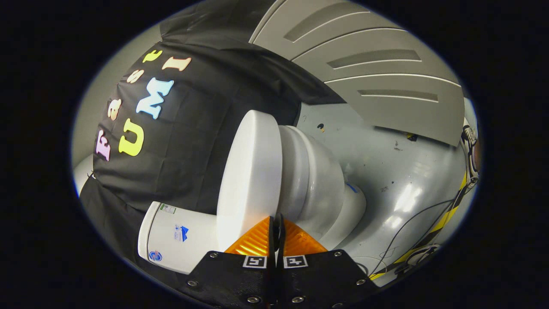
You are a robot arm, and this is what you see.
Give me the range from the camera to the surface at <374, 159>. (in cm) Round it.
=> 40 centimeters
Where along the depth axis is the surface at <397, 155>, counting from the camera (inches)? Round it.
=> 13 inches
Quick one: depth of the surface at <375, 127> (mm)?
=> 421 millimeters
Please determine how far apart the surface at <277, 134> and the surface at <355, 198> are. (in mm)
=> 303 millimeters
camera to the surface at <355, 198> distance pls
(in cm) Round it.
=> 32 centimeters
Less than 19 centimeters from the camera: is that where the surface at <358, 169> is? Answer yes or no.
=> no
